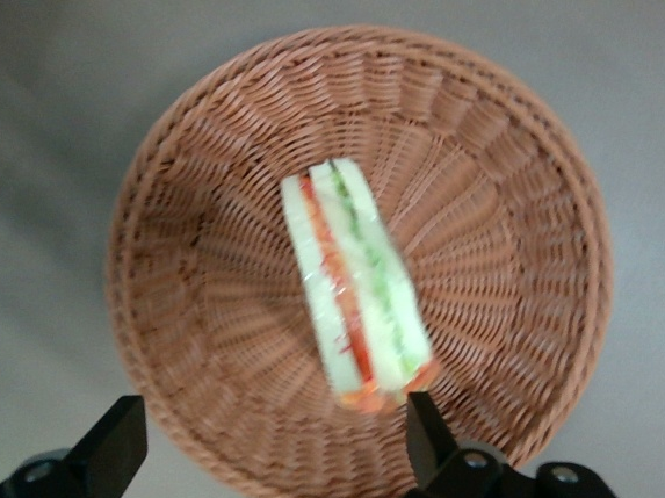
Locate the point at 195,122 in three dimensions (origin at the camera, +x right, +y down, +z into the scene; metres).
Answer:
(-0.077, -0.071, 0.252)

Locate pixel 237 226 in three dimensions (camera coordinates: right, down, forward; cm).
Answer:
(-6.3, -1.4, 29.8)

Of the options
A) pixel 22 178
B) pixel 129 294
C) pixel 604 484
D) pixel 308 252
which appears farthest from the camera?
pixel 22 178

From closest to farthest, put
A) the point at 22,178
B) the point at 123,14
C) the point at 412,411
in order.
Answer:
the point at 412,411 < the point at 123,14 < the point at 22,178

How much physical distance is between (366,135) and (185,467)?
0.28 meters

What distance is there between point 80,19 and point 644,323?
43.3 cm

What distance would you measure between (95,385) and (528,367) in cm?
30.8

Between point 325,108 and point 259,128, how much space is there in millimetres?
43

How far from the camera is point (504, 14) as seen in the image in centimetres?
28.1

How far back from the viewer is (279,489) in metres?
0.28

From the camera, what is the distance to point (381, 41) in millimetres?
238

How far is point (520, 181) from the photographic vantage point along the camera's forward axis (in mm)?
270

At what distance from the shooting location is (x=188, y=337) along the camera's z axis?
29.9cm

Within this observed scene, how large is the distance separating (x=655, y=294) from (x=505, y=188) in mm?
134

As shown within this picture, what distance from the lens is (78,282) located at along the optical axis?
32.5 cm

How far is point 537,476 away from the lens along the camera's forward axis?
0.10 metres

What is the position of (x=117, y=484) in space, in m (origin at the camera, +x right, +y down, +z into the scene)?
(-0.059, 0.065, 0.123)

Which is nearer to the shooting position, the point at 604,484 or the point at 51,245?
the point at 604,484

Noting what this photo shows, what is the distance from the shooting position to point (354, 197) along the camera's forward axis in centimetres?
25.3

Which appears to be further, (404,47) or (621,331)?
(621,331)

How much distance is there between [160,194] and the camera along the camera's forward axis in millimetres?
265

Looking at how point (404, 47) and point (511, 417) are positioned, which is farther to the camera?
point (511, 417)

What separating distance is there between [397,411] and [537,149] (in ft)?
0.63
